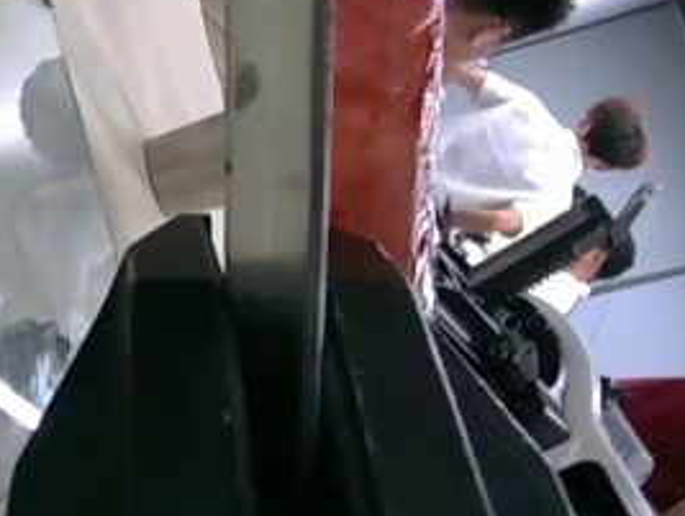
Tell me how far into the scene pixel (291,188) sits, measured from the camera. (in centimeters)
6.8 cm
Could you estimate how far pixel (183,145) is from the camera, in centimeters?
47.7 cm
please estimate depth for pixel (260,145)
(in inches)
2.7 in
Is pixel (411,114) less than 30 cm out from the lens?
Yes
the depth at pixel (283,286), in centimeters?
6.9 cm
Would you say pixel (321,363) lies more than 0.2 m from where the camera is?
No
